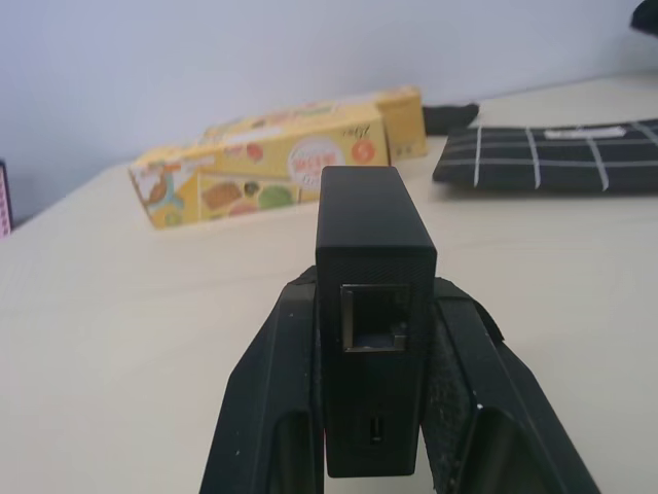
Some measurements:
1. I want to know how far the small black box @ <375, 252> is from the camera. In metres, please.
~0.068 metres
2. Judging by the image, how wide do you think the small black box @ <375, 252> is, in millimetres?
~20 millimetres
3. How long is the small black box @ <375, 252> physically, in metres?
~0.073 metres
